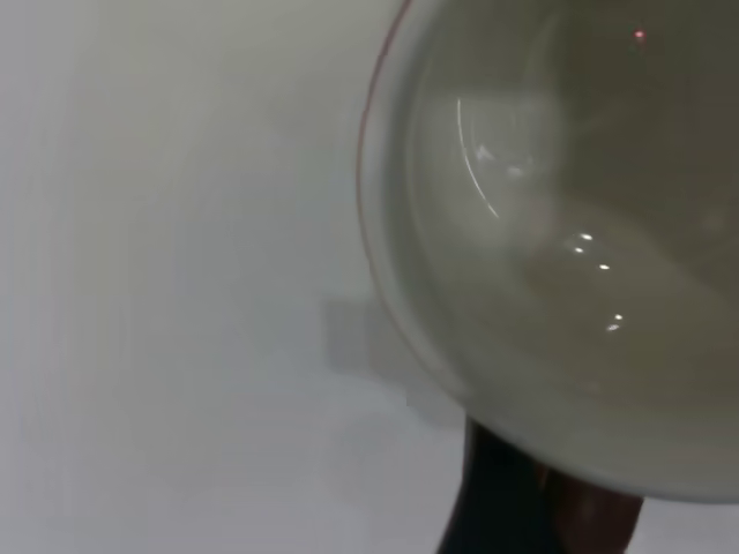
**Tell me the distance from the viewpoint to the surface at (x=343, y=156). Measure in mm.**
193 mm

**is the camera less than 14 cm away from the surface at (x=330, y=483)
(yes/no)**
no

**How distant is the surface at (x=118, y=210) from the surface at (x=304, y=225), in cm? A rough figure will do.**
6 cm

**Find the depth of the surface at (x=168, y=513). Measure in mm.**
251 mm

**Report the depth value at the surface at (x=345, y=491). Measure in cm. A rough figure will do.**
23 cm

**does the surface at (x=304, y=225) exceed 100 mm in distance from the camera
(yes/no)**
yes

